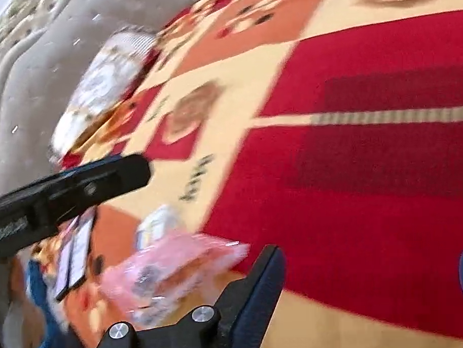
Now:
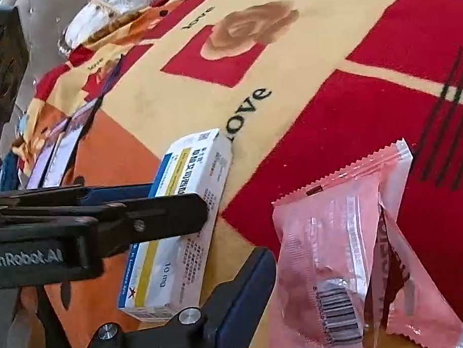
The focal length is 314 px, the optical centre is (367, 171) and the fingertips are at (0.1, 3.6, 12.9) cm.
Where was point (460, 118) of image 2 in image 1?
[333, 135]
